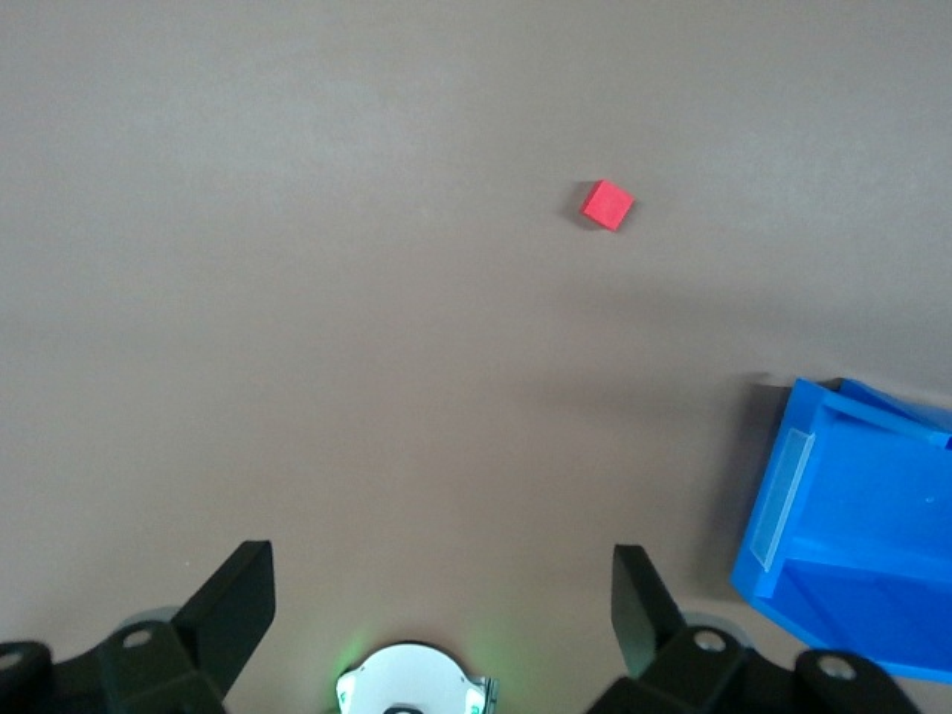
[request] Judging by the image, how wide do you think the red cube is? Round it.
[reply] About 4cm.
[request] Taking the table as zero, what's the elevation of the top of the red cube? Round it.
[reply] About 2cm.
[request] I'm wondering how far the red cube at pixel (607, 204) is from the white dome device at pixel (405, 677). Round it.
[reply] About 60cm.
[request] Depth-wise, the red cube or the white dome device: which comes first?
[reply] The red cube.
